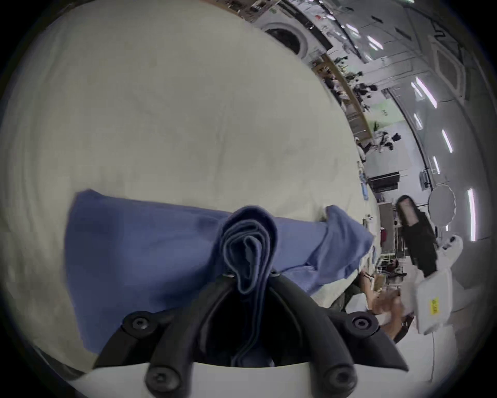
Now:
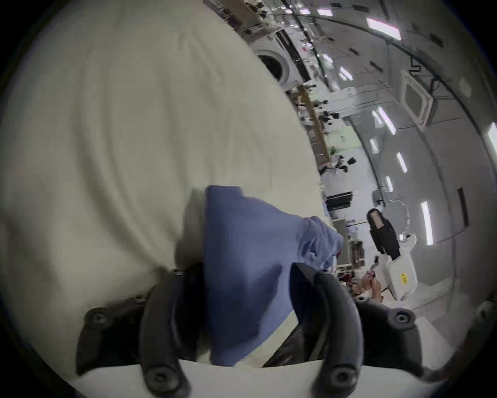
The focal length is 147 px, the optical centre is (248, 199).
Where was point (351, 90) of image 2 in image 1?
[384, 60]
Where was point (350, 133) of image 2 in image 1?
[392, 107]
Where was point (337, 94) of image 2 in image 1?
[371, 65]
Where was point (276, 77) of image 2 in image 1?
[294, 50]
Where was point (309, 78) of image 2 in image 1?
[331, 46]
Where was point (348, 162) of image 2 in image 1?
[392, 139]
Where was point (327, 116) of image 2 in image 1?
[365, 89]
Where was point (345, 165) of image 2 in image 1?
[390, 142]
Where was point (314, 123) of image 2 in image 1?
[350, 97]
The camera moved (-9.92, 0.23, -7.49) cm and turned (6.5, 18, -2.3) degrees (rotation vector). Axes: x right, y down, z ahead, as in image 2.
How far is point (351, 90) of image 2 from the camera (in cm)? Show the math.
Match in image 1: (384, 60)
Lens distortion: too large to triangulate
Depth by eye ≈ 426.9 cm
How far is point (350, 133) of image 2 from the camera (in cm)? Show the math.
Match in image 1: (392, 107)
Lens distortion: too large to triangulate
Depth by eye ≈ 416.8 cm
